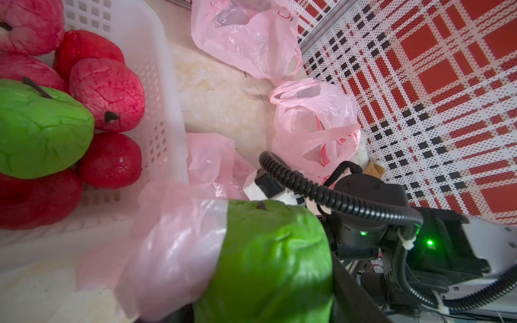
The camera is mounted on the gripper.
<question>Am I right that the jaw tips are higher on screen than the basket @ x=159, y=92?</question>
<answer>No.</answer>
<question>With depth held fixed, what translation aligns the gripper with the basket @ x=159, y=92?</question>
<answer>Left: 11.8 centimeters, then up: 5.8 centimeters.</answer>
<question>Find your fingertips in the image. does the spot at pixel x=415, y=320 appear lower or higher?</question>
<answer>Lower.</answer>
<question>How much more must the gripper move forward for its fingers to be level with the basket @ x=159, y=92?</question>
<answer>Around 16.2 centimeters.</answer>
